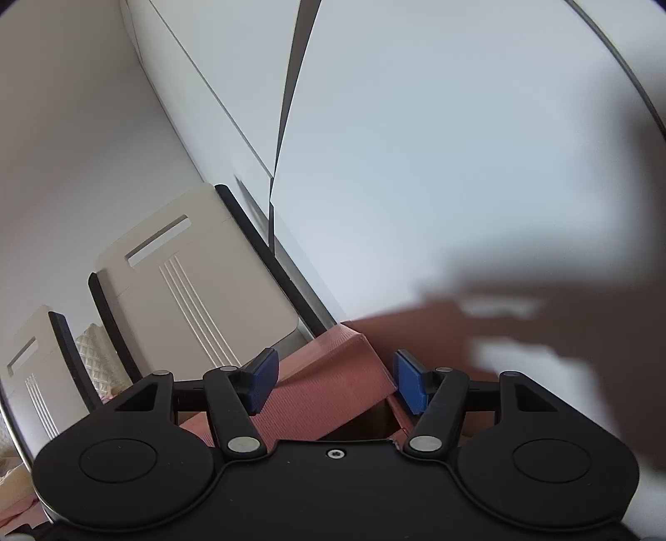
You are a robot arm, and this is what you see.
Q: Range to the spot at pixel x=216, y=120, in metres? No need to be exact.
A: 0.46 m or so.
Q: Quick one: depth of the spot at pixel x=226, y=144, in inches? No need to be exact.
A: It's roughly 19 in from the lens.
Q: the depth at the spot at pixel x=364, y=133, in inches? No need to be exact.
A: I'd estimate 7 in.
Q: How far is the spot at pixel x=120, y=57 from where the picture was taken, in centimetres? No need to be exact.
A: The depth is 119 cm.
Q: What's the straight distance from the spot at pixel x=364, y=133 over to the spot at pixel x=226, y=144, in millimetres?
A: Best guess: 421 mm.
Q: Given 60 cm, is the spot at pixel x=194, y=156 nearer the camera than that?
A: No
